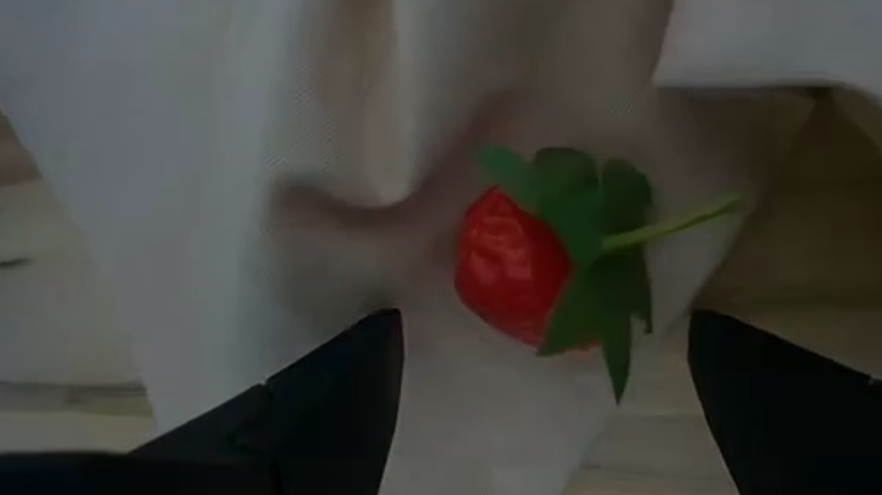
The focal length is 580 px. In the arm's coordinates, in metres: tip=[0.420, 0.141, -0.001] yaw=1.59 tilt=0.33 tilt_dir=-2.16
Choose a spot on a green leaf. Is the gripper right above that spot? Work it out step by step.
Green leaf: pixel (506, 168)
Going straight down, the gripper lands at: (550, 341)
Gap right in the picture ≈ -0.003 m
Gap up in the picture ≈ 0.033 m
Picture right, in the arm's axes = (cos(yaw), sin(yaw)) = (cos(1.59), sin(1.59)) = (-0.019, 1.000)
Picture up, in the arm's axes = (-sin(yaw), cos(yaw)) = (-1.000, -0.019)
Move = gap right × picture right + gap up × picture up = -0.003 × (-0.019, 1.000) + 0.033 × (-1.000, -0.019) = (-0.033, -0.004) m
Target = tip + move = (0.420, 0.141) + (-0.033, -0.004) = (0.387, 0.137) m
Length of the move = √((-0.033)² + (-0.004)²) = 0.033 m
Lined up (within 0.02 m)? 0.033 ≥ 0.02, so no
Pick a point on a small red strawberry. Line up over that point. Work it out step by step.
Small red strawberry: pixel (551, 271)
Going straight down, the gripper lands at: (550, 341)
Gap right in the picture ≈ 0.004 m
Gap up in the picture ≈ 0.019 m
Picture right, in the arm's axes = (cos(yaw), sin(yaw)) = (cos(1.59), sin(1.59)) = (-0.019, 1.000)
Picture up, in the arm's axes = (-sin(yaw), cos(yaw)) = (-1.000, -0.019)
Move = gap right × picture right + gap up × picture up = 0.004 × (-0.019, 1.000) + 0.019 × (-1.000, -0.019) = (-0.019, 0.004) m
Target = tip + move = (0.420, 0.141) + (-0.019, 0.004) = (0.401, 0.145) m
Length of the move = √((-0.019)² + 0.004²) = 0.019 m
Already lined up (within 0.02 m)? 0.019 < 0.02, so yes
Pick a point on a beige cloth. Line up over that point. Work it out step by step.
Beige cloth: pixel (257, 73)
Going straight down, the gripper lands at: (550, 341)
Gap right in the picture ≈ -0.040 m
Gap up in the picture ≈ 0.048 m
Picture right, in the arm's axes = (cos(yaw), sin(yaw)) = (cos(1.59), sin(1.59)) = (-0.019, 1.000)
Picture up, in the arm's axes = (-sin(yaw), cos(yaw)) = (-1.000, -0.019)
Move = gap right × picture right + gap up × picture up = -0.040 × (-0.019, 1.000) + 0.048 × (-1.000, -0.019) = (-0.047, -0.041) m
Target = tip + move = (0.420, 0.141) + (-0.047, -0.041) = (0.373, 0.100) m
Length of the move = √((-0.047)² + (-0.041)²) = 0.062 m
Already lined up (within 0.02 m)? 0.062 ≥ 0.02, so no
